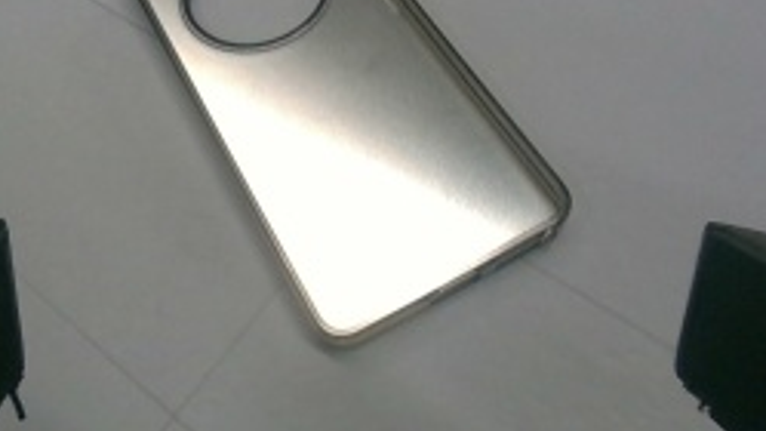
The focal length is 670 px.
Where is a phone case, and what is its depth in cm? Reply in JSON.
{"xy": [358, 149], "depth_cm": 20.9}
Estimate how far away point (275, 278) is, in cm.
19.7
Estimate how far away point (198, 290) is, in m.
0.20
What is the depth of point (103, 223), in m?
0.21
